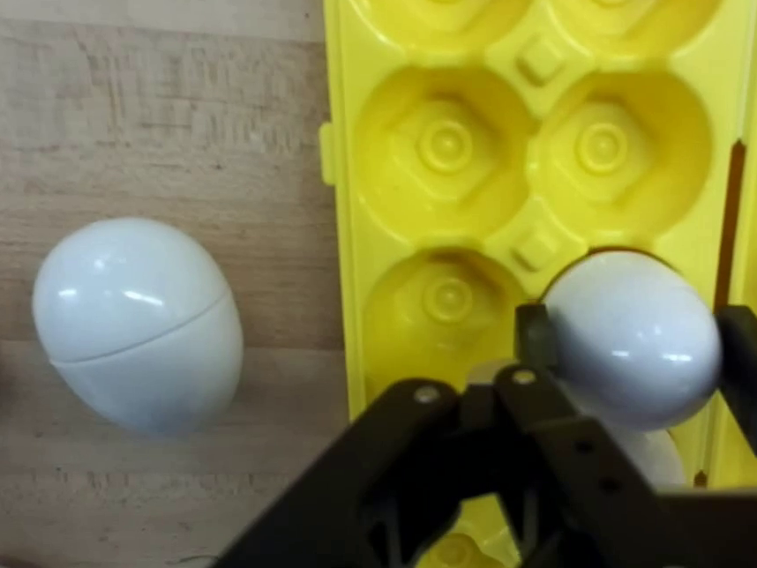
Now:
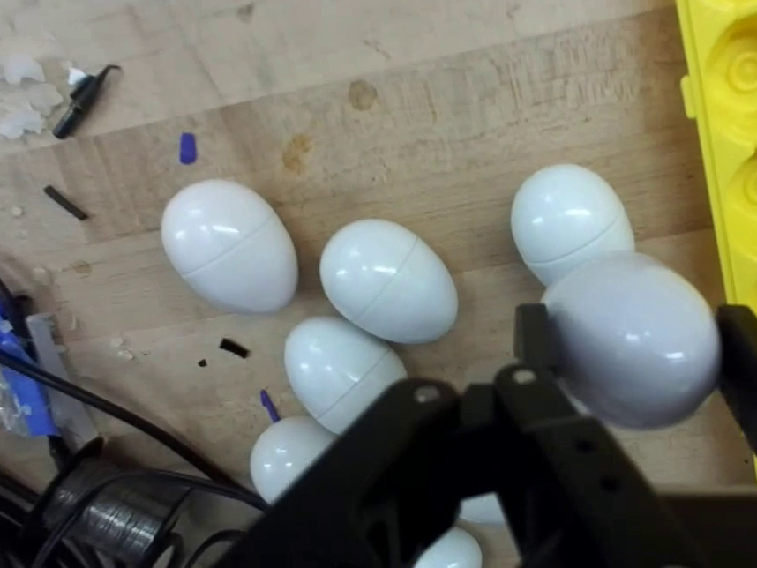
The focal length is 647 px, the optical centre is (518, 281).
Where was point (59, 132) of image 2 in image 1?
out of view
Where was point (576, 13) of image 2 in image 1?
[220, 16]
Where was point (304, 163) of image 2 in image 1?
out of view
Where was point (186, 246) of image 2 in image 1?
out of view
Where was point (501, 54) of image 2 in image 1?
[99, 40]
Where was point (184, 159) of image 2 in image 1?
out of view
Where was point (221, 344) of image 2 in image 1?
out of view
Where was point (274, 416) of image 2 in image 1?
out of view
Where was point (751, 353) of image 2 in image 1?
on the gripper
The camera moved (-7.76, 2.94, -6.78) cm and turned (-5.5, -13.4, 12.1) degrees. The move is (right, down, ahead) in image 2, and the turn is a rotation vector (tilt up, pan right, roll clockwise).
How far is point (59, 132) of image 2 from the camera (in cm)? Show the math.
Match in image 1: out of view, so can't triangulate
Estimated depth ≈ 28.1 cm
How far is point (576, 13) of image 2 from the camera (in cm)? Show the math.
Match in image 1: (220, 16)
Lens distortion: small
Corrected for the turn = (220, 16) rotated by (5.5, 13.4, -12.1) degrees = (328, 18)
Shift in x = 328 - 576 = -248 px
Pixels from centre = 328 - 518 = -190 px
Depth = (focal length * move right - pixels from centre * move ahead) / shift = (647 * (-7.76) - (-190) * (-6.78)) / (-248) = (-5020.72 - 1288.2) / (-248) = -6308.92 / (-248) = 25.4 cm
